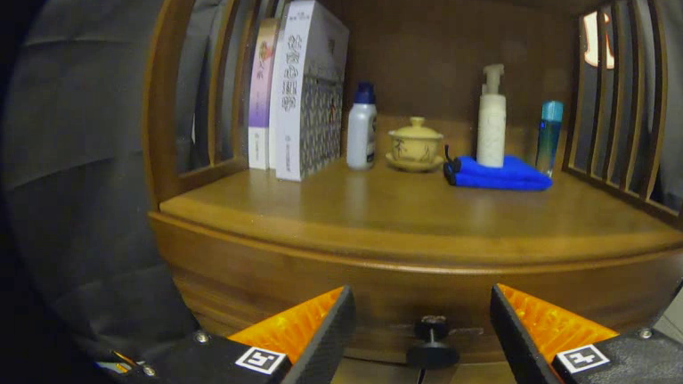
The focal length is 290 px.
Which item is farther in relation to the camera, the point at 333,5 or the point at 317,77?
the point at 333,5

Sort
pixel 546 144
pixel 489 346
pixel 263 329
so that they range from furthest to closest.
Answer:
pixel 546 144
pixel 489 346
pixel 263 329

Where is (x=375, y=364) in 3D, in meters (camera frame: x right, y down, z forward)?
(0.016, 0.172, 0.210)

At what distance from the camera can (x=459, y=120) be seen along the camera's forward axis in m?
0.459

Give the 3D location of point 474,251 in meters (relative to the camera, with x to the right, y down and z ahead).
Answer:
(0.089, 0.050, 0.184)

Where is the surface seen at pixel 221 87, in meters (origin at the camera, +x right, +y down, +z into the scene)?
(-0.154, -0.135, 0.312)

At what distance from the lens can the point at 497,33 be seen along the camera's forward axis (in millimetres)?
387

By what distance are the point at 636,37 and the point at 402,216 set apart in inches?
16.31

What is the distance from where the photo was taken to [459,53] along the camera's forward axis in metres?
0.420

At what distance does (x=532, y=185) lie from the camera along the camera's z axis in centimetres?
30.5

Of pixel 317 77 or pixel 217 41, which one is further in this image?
pixel 317 77

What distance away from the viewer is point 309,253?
20.5cm

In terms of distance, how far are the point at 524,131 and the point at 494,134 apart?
4.59 inches

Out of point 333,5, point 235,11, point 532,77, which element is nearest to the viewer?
point 235,11

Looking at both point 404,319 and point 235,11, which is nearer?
point 404,319

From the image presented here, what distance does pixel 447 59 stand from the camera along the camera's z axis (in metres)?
0.430

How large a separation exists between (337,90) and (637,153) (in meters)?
0.450

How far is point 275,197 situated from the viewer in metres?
0.297

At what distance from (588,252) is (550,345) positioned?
13.9 cm

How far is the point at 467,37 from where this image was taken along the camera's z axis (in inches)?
16.00

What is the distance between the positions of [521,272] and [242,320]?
0.247 meters

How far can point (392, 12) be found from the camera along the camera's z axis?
42.5 centimetres

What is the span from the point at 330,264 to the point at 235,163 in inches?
9.70
